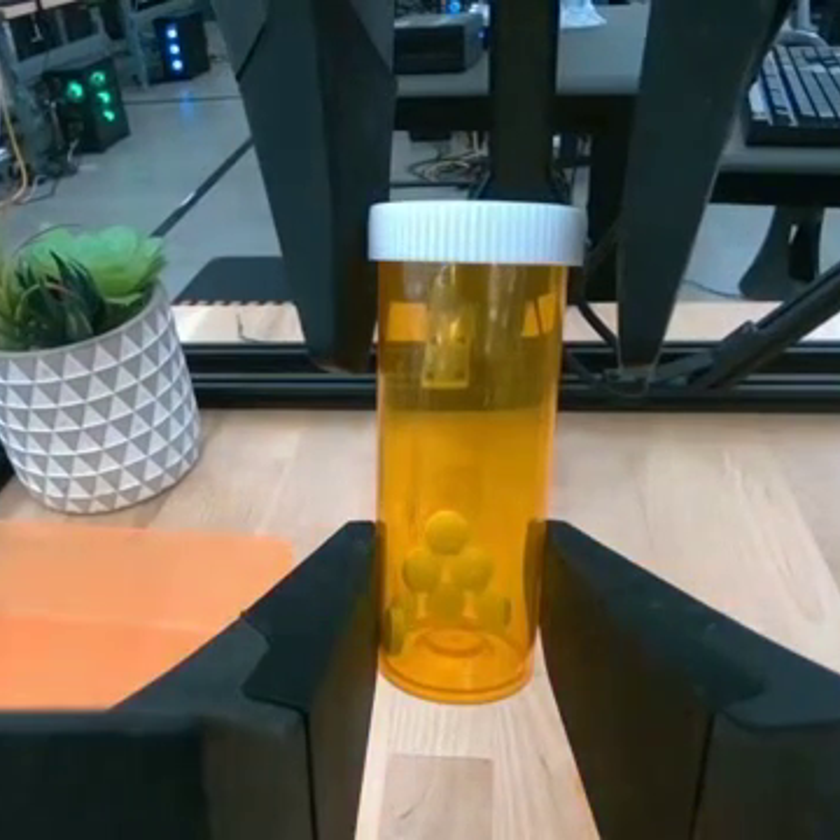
Which one could be packed into the other's tight-fitting case, the round white cap at [423, 232] or the bottle at [474, 257]? Answer: the round white cap
Placing ten identical items end to end, which would make the longer row: ten of the round white cap at [423, 232] or the bottle at [474, 257]? Answer: the bottle
